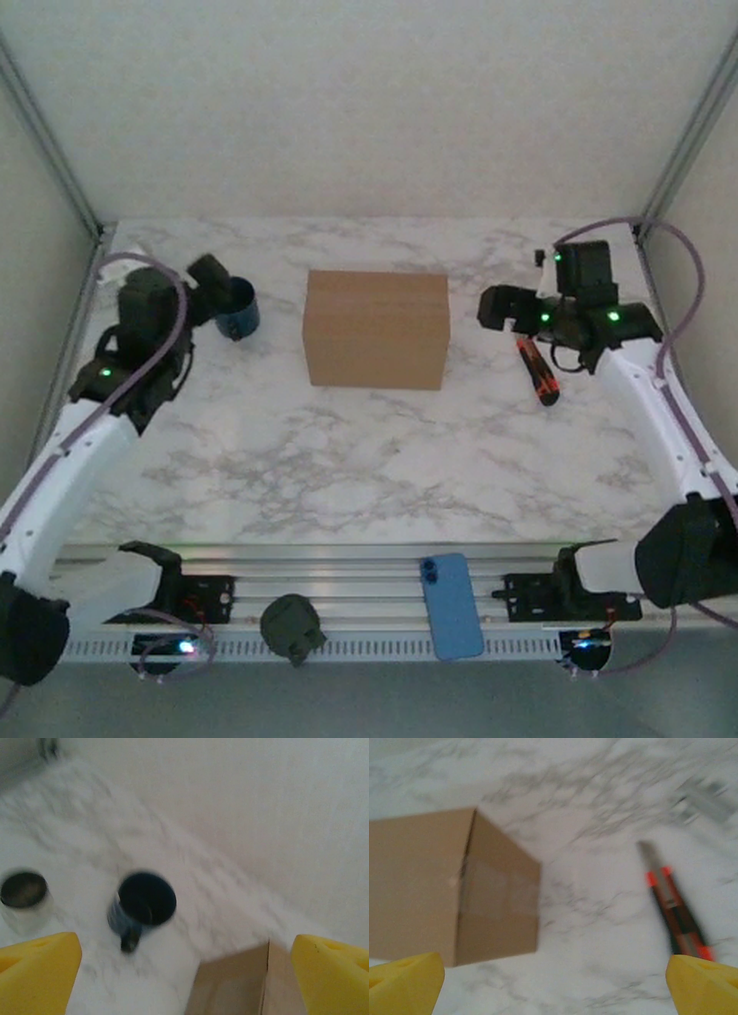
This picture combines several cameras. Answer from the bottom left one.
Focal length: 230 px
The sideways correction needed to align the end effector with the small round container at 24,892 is 168 mm left.
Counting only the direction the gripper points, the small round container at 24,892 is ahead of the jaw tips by 121 mm.
